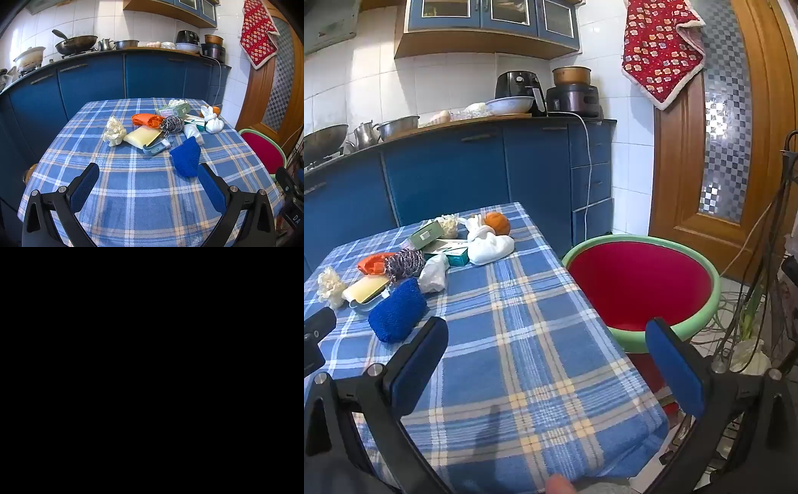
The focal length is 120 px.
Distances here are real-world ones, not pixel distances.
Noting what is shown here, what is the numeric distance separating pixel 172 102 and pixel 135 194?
0.30m

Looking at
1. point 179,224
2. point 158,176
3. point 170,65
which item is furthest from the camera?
point 170,65

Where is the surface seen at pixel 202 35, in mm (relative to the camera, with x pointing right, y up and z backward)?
(692, 1216, -1034)

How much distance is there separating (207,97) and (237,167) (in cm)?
106.5

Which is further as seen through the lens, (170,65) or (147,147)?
(170,65)

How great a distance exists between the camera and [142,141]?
0.774ft

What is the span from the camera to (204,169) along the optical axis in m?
0.09

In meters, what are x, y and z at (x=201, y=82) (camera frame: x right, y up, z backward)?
(0.474, 0.427, -0.933)

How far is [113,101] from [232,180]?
0.51 meters

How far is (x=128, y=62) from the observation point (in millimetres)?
579

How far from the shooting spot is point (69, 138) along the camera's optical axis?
0.28 m

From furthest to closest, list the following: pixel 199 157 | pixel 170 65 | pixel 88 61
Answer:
pixel 170 65 > pixel 88 61 > pixel 199 157

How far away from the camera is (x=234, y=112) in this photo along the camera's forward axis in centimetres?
117.2

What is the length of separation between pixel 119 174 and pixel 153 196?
0.07 m

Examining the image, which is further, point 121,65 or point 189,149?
point 121,65

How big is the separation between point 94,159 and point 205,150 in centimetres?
24.2

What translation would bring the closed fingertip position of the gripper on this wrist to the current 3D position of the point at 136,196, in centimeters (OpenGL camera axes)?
(-2.0, -6.8, -3.0)

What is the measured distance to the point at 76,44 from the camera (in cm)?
47.6

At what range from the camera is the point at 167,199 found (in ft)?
0.51

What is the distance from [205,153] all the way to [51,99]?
2.368 ft

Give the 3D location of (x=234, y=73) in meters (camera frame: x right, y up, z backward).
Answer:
(1.017, 0.672, -0.993)

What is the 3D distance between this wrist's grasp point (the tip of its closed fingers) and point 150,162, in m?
0.09

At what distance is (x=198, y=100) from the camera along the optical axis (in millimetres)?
511

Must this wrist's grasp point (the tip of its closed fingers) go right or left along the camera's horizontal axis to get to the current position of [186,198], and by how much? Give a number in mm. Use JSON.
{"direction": "right", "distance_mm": 58}

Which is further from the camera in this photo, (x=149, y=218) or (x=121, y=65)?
(x=121, y=65)

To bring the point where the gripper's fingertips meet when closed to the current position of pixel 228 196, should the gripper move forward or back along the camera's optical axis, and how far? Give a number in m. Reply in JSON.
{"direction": "back", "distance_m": 0.076}

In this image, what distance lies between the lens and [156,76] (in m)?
0.70
